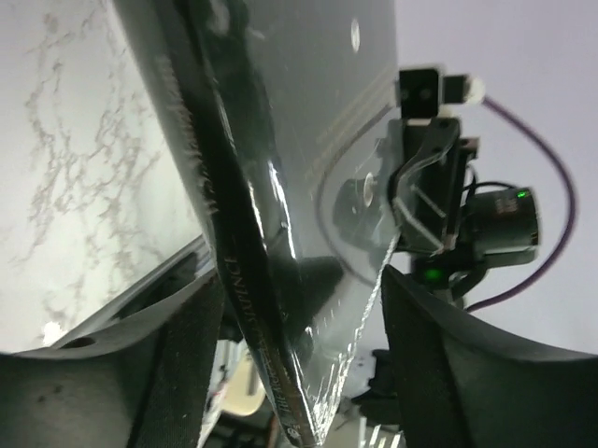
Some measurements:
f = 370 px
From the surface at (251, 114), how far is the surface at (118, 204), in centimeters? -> The straight-line distance between the surface at (251, 114) and the surface at (118, 204) is 36.8 cm.
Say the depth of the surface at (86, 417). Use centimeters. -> The camera sees the surface at (86, 417) at a depth of 5.9 cm.
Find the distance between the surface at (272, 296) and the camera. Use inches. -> The surface at (272, 296) has a depth from the camera of 4.0 in.
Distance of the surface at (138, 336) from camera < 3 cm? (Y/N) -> N
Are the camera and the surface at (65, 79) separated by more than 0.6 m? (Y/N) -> N
